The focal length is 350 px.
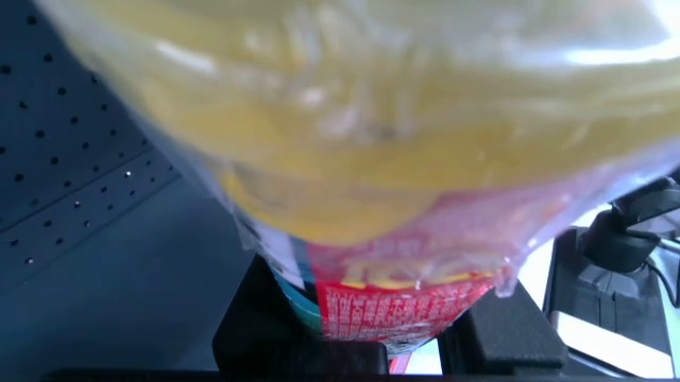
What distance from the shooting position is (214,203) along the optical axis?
1.244 feet

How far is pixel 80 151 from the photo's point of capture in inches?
11.14

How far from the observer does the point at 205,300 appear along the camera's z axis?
0.298 metres

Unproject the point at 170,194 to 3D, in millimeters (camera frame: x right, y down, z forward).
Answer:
(-184, -1, 375)

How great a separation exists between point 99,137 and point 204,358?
0.669ft

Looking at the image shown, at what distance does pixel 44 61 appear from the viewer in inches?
9.20

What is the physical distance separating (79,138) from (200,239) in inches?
5.23

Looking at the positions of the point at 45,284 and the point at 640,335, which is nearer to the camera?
the point at 45,284

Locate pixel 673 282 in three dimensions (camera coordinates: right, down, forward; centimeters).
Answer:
(46.9, 12.3, 48.3)

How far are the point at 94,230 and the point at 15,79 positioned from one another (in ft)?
0.482

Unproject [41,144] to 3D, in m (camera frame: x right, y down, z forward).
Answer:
(-0.222, -0.038, 0.255)

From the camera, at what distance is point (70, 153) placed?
10.90 inches

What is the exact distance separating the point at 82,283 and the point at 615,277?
638 mm

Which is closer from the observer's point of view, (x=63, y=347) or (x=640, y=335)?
(x=63, y=347)

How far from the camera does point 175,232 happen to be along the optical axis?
1.122 feet

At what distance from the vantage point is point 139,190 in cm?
35.4

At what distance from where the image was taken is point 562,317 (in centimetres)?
44.1

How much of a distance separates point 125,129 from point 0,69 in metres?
0.098

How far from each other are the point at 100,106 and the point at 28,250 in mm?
129

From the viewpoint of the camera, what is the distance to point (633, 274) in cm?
48.8

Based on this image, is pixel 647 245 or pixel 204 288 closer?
pixel 204 288
